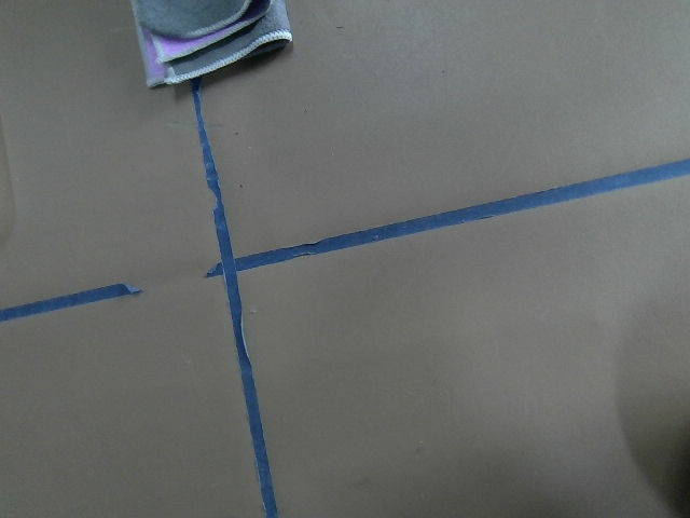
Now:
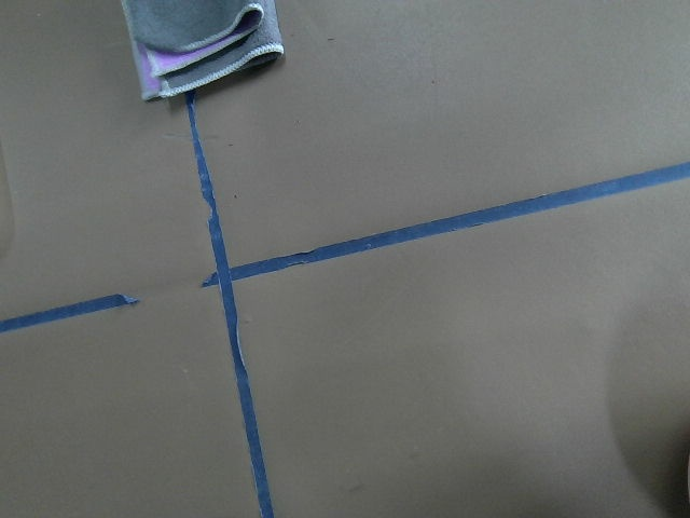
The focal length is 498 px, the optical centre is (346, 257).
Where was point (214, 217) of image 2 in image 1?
[219, 207]
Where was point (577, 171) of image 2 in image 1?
[589, 163]
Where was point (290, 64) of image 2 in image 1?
[298, 51]
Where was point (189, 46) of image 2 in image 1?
[195, 33]
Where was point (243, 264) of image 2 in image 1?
[248, 255]
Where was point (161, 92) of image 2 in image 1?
[166, 79]
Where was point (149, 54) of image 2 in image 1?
[154, 40]
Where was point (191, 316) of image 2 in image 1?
[194, 307]
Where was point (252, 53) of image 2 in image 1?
[260, 40]
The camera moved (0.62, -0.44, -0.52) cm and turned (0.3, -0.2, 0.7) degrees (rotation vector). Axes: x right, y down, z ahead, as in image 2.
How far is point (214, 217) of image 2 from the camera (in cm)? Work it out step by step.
Same point in image 1: (219, 207)
Lens distortion: small
With the camera's turn undone = (219, 207) rotated by (-0.3, 0.2, -0.7) degrees = (220, 211)
Disparity in x = 220 - 214 = 6 px, too small to triangulate
Depth ≈ 38.6 cm
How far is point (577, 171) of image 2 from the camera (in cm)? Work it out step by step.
Same point in image 1: (589, 163)
Lens distortion: small
With the camera's turn undone = (589, 163) rotated by (-0.3, 0.2, -0.7) degrees = (590, 163)
Disparity in x = 590 - 577 = 13 px
Pixels from centre = 590 - 346 = 244 px
Depth = (focal length × move right - pixels from centre × move ahead) / disparity = (498 × 0.62 - 244 × (-0.52)) / 13 = (308.76 - (-126.88)) / 13 = 435.64 / 13 = 33.5 cm
